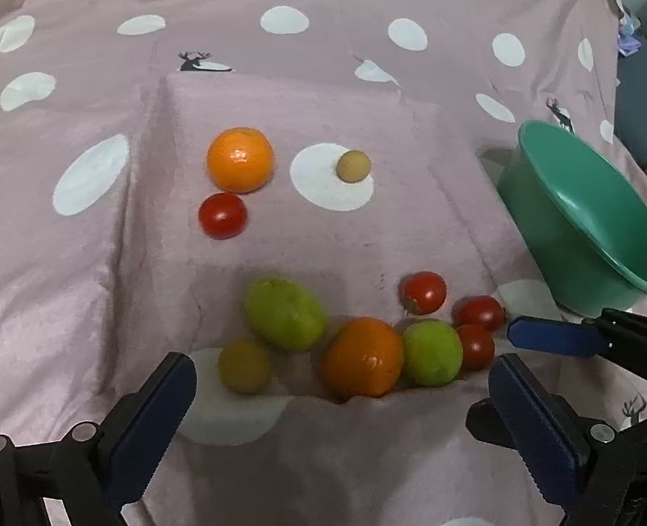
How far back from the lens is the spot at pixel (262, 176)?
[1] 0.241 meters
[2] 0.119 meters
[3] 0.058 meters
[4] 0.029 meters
[1]

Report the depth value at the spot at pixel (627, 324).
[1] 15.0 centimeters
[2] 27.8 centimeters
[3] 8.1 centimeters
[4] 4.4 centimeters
[1]

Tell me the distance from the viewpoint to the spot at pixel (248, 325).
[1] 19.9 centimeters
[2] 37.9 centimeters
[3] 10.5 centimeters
[1]

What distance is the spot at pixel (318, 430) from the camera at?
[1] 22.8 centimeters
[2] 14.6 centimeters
[2]

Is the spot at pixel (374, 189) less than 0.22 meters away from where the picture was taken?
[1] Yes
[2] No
[2]

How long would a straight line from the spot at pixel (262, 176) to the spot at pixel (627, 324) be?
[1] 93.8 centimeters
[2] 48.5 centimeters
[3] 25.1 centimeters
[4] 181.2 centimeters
[3]

